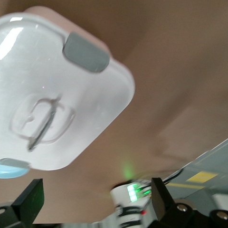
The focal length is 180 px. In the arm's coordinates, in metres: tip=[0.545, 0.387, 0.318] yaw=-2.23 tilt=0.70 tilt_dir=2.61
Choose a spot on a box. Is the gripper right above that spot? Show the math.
Box: at (46, 90)
Where the gripper would land: (89, 75)
Gap right in the picture ~ -0.068 m
Gap up in the picture ~ -0.022 m
Picture right, in the arm's axes = (cos(yaw), sin(yaw)) = (cos(-2.23), sin(-2.23)) = (-0.612, -0.790)
Picture up, in the arm's axes = (-sin(yaw), cos(yaw)) = (0.790, -0.612)
Move = gap right * picture right + gap up * picture up = -0.068 * (-0.612, -0.790) + (-0.022) * (0.790, -0.612) = (0.024, 0.067) m
Goal = tip + move = (0.545, 0.387) + (0.024, 0.067) = (0.569, 0.454) m
Length of the move = sqrt(0.024**2 + 0.067**2) = 0.071 m
Lined up (within 0.02 m)? 0.071 >= 0.02, so no
